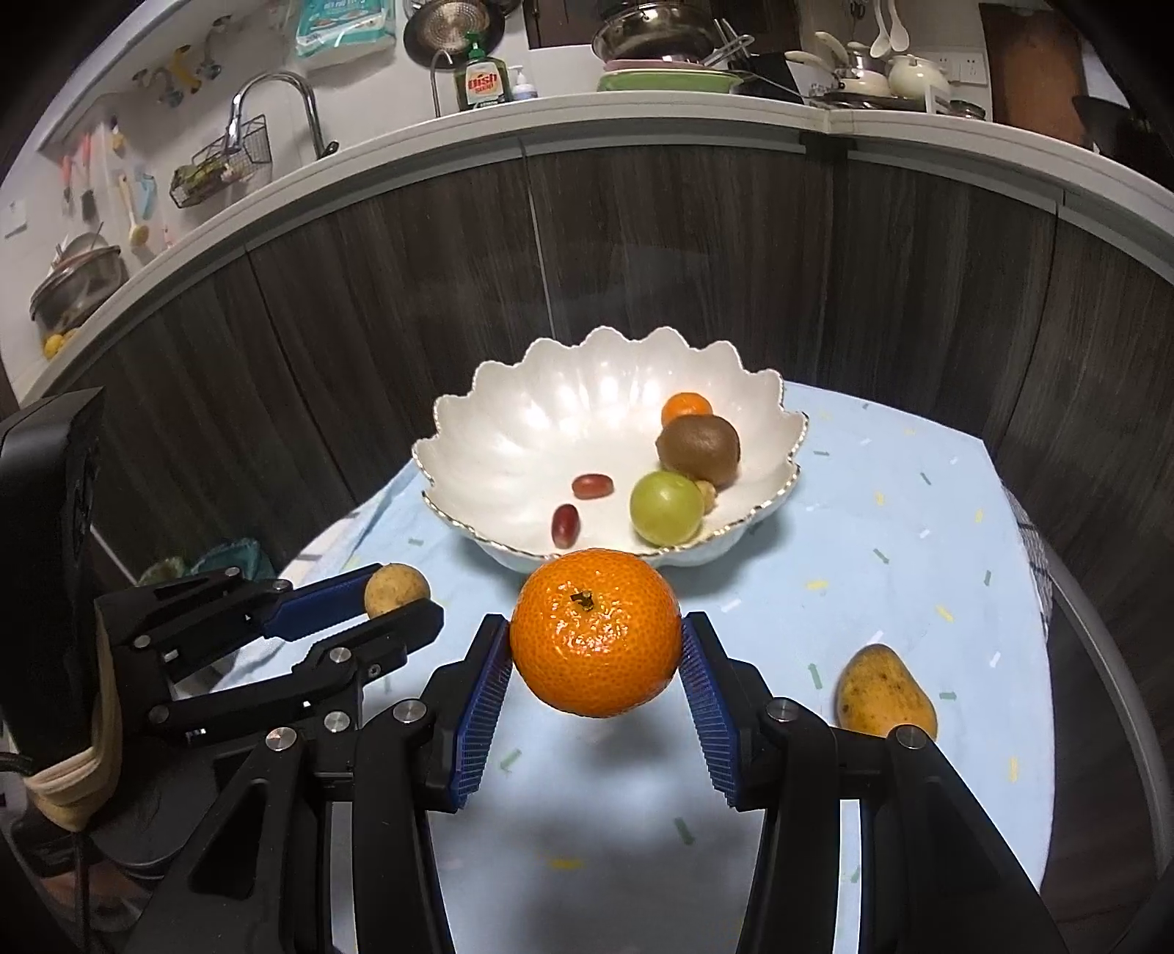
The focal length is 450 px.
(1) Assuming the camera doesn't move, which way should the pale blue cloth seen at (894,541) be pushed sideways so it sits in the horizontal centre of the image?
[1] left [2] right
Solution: 1
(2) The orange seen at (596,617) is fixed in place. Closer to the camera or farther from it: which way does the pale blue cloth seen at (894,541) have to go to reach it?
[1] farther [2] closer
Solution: 2
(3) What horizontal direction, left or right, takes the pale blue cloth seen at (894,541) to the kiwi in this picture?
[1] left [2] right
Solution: 1
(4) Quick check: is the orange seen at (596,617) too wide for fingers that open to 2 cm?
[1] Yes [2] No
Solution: 1
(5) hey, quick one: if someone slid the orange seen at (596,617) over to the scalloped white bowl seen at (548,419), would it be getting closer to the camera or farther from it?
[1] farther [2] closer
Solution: 1
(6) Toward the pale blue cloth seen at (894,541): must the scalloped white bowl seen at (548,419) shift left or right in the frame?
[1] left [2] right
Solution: 2
